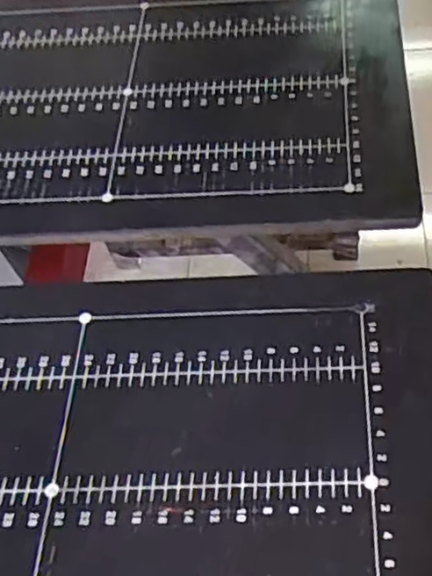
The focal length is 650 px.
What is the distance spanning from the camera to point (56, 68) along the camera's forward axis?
0.87m

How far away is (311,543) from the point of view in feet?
1.52

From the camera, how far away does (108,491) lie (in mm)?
516

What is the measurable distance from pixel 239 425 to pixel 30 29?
2.151ft

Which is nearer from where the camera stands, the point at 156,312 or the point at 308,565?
the point at 308,565

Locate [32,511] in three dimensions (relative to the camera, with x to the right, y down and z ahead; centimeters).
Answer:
(-14.0, 17.5, 51.9)

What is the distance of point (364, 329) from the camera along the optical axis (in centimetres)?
55.9

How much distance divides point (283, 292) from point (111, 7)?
52.4 cm

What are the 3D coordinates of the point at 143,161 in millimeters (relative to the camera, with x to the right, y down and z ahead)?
(-74, -134, 730)

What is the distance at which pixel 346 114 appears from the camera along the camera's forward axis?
2.406ft

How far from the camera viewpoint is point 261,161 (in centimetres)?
70.7

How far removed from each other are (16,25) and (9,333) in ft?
1.63

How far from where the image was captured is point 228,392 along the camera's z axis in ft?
1.80

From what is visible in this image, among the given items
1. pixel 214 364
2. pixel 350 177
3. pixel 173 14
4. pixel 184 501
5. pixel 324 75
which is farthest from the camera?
pixel 173 14

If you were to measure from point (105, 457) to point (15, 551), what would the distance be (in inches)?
3.66

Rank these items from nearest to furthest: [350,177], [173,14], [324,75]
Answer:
[350,177] < [324,75] < [173,14]

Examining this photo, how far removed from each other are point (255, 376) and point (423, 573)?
0.676 feet

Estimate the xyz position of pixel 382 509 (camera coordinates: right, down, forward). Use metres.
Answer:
(0.125, 0.167, 0.469)

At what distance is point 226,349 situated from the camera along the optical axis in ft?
1.88

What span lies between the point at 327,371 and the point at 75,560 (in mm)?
244

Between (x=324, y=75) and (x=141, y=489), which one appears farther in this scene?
(x=324, y=75)

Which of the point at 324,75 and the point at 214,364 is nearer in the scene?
the point at 214,364

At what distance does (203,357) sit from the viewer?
572mm
